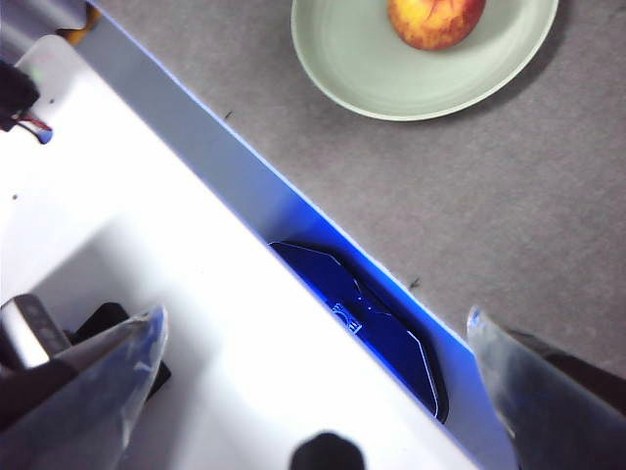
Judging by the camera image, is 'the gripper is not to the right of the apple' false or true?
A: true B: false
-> A
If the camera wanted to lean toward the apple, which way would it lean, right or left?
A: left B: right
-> B
